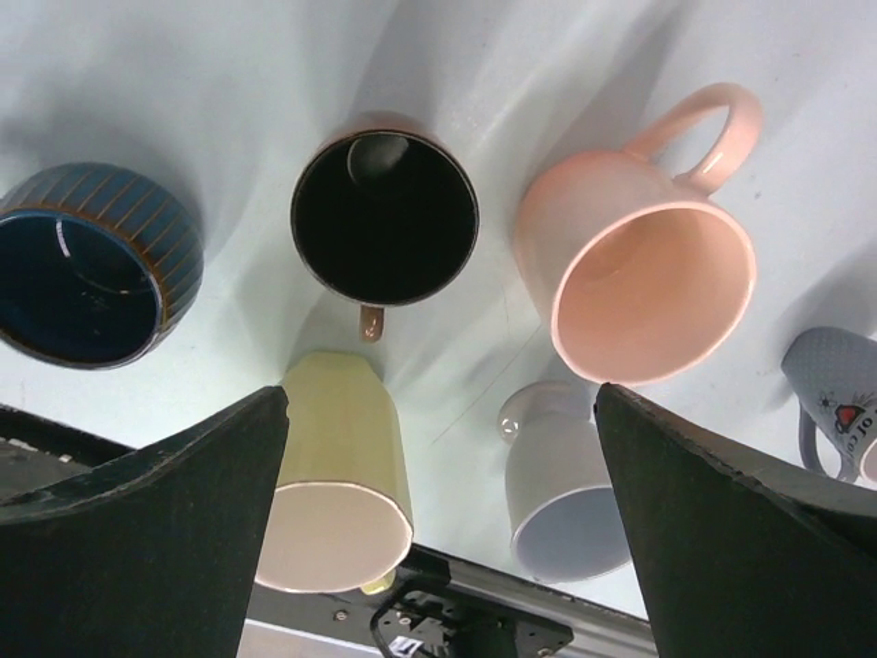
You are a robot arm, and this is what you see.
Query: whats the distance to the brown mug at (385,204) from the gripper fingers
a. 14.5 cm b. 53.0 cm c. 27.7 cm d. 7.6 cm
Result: a. 14.5 cm
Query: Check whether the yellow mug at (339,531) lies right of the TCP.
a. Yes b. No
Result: b. No
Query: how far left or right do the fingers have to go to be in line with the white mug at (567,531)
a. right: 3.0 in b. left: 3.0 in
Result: a. right: 3.0 in
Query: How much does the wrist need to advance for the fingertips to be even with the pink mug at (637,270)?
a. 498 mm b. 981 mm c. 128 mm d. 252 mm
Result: c. 128 mm
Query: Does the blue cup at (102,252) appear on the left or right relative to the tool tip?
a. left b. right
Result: a. left
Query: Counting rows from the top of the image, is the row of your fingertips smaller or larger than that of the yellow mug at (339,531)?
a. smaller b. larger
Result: a. smaller
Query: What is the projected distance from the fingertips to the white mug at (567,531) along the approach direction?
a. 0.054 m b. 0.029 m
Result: b. 0.029 m
